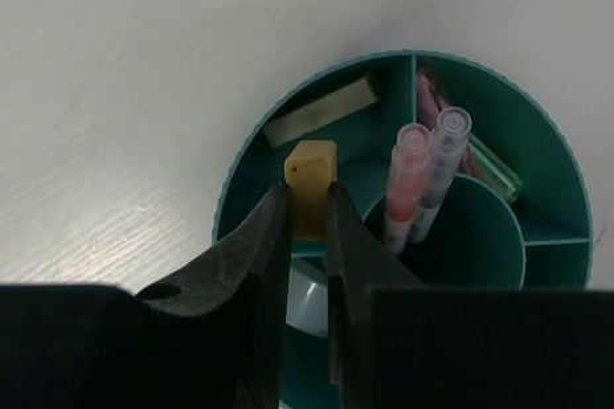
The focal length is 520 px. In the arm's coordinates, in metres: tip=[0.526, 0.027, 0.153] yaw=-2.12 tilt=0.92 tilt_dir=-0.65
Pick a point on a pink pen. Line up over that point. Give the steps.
Pink pen: pixel (408, 175)
Where the gripper would land: (308, 197)
Gap right in the picture: about 0.024 m
Gap up in the picture: about 0.007 m
Picture right, in the arm's axes = (cos(yaw), sin(yaw)) = (cos(-2.12), sin(-2.12)) = (-0.522, -0.853)
Picture up, in the arm's axes = (-sin(yaw), cos(yaw)) = (0.853, -0.522)
Move = gap right * picture right + gap up * picture up = 0.024 * (-0.522, -0.853) + 0.007 * (0.853, -0.522) = (-0.007, -0.024) m
New position = tip + move = (0.526, 0.027) + (-0.007, -0.024) = (0.519, 0.003) m
Length of the move = sqrt((-0.007)^2 + (-0.024)^2) = 0.025 m
Already lined up (within 0.02 m)? 0.025 >= 0.02, so no
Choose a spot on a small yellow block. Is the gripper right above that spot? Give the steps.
Small yellow block: pixel (310, 170)
Where the gripper would land: (308, 197)
Gap right in the picture: about 0.000 m
Gap up in the picture: about 0.008 m
Picture right, in the arm's axes = (cos(yaw), sin(yaw)) = (cos(-2.12), sin(-2.12)) = (-0.522, -0.853)
Picture up, in the arm's axes = (-sin(yaw), cos(yaw)) = (0.853, -0.522)
Move = gap right * picture right + gap up * picture up = 0.000 * (-0.522, -0.853) + 0.008 * (0.853, -0.522) = (0.007, -0.004) m
New position = tip + move = (0.526, 0.027) + (0.007, -0.004) = (0.533, 0.023) m
Length of the move = sqrt(0.007^2 + (-0.004)^2) = 0.008 m
Lined up (within 0.02 m)? 0.008 < 0.02, so yes
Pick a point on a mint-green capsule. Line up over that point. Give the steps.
Mint-green capsule: pixel (496, 172)
Where the gripper would land: (308, 197)
Gap right in the picture: about 0.096 m
Gap up in the picture: about 0.004 m
Picture right, in the arm's axes = (cos(yaw), sin(yaw)) = (cos(-2.12), sin(-2.12)) = (-0.522, -0.853)
Picture up, in the arm's axes = (-sin(yaw), cos(yaw)) = (0.853, -0.522)
Move = gap right * picture right + gap up * picture up = 0.096 * (-0.522, -0.853) + 0.004 * (0.853, -0.522) = (-0.047, -0.084) m
New position = tip + move = (0.526, 0.027) + (-0.047, -0.084) = (0.479, -0.057) m
Length of the move = sqrt((-0.047)^2 + (-0.084)^2) = 0.096 m
Already lined up (within 0.02 m)? 0.096 >= 0.02, so no
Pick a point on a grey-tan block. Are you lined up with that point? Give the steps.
Grey-tan block: pixel (318, 111)
Where the gripper would land: (308, 197)
Gap right in the picture: about 0.010 m
Gap up in the picture: about 0.031 m
Picture right, in the arm's axes = (cos(yaw), sin(yaw)) = (cos(-2.12), sin(-2.12)) = (-0.522, -0.853)
Picture up, in the arm's axes = (-sin(yaw), cos(yaw)) = (0.853, -0.522)
Move = gap right * picture right + gap up * picture up = 0.010 * (-0.522, -0.853) + 0.031 * (0.853, -0.522) = (0.021, -0.025) m
New position = tip + move = (0.526, 0.027) + (0.021, -0.025) = (0.547, 0.002) m
Length of the move = sqrt(0.021^2 + (-0.025)^2) = 0.033 m
Lined up (within 0.02 m)? 0.033 >= 0.02, so no
